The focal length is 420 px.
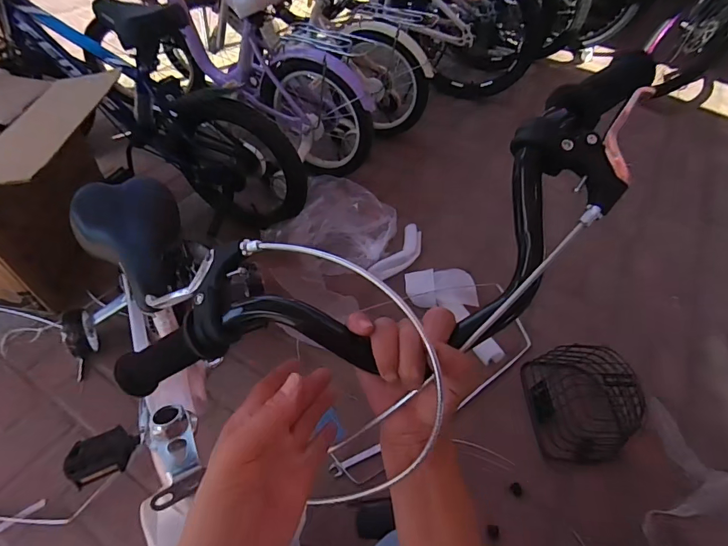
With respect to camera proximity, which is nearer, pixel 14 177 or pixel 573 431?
pixel 14 177

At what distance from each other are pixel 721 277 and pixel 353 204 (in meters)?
1.262

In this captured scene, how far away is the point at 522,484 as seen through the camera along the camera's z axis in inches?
34.03

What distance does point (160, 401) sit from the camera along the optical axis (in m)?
0.489

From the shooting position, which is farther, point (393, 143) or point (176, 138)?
point (393, 143)

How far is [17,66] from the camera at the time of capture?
3.457 ft

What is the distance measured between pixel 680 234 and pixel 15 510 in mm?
2058

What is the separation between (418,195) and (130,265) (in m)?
1.004

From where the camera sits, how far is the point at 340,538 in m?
0.755

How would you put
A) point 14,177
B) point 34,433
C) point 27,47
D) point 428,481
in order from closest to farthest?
point 428,481 < point 14,177 < point 34,433 < point 27,47

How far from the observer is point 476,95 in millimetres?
1896

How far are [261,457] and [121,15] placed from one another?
0.986 m

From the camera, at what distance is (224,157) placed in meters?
1.129

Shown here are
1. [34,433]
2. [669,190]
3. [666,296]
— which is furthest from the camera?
[669,190]

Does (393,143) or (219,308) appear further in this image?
(393,143)

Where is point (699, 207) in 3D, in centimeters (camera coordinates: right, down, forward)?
(129.6, -25.6, 163.5)

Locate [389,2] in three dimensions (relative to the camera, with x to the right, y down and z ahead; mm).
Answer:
(99, -1059, 1659)

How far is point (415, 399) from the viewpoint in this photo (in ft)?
1.057

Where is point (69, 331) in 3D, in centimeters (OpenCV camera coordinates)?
(-61.6, 12.2, 88.7)

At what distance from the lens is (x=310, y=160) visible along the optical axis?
1.408 metres

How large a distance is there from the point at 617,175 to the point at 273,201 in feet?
3.516

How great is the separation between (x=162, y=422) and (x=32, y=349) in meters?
0.819

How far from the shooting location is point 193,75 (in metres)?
1.513
